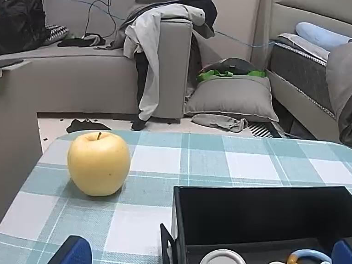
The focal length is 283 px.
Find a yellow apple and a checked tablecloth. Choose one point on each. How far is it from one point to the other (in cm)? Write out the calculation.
Yellow apple: at (99, 163), depth ≈ 28.5 cm
Checked tablecloth: at (128, 248), depth ≈ 26.0 cm
Offset in the image plane ≈ 9.1 cm
Depth offset = 28.5 − 26.0 = 2.5 cm
Straight-line distance = √(offset in the image plane² + depth offset²) = √(9.1² + 2.5²) = 9.4 cm
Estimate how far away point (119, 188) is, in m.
0.34
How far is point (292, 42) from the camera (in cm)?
146.4
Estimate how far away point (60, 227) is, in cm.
26.6
